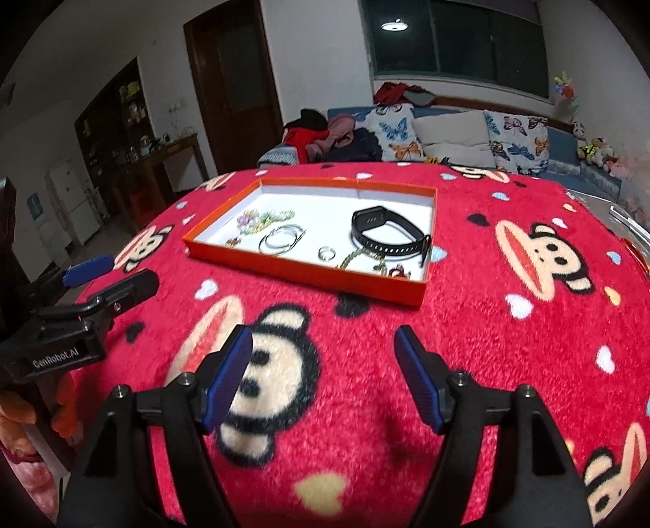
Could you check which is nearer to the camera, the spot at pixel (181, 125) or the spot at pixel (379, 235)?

spot at pixel (379, 235)

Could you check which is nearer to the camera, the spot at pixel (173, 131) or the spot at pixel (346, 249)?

spot at pixel (346, 249)

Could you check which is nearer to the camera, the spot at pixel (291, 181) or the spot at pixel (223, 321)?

spot at pixel (223, 321)

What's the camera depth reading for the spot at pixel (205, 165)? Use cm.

233.5

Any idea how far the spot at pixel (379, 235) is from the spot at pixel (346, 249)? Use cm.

4.6

